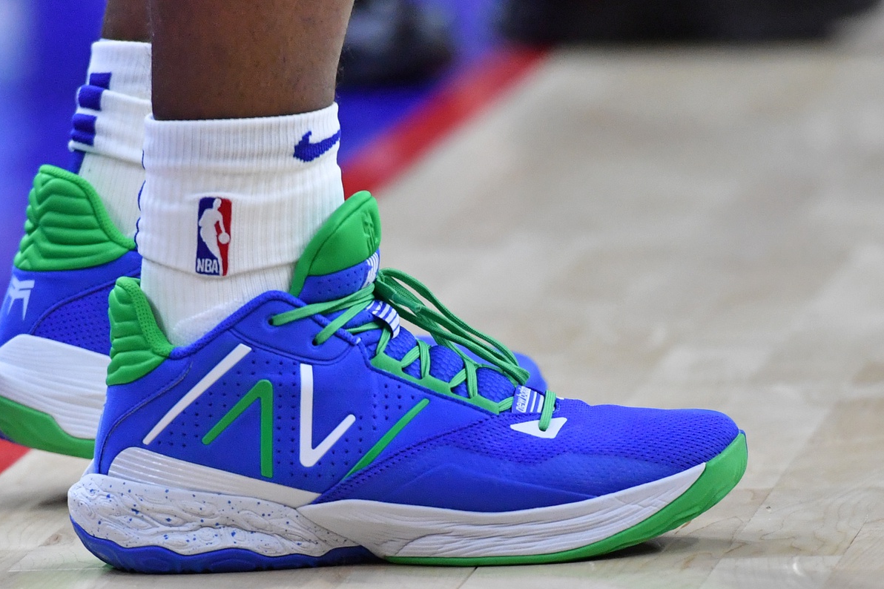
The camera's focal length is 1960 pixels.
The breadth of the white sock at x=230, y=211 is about 92 mm.
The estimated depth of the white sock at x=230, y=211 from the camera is 926 mm.
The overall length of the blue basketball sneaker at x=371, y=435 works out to 312 mm.
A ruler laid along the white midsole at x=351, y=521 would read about 295 mm.
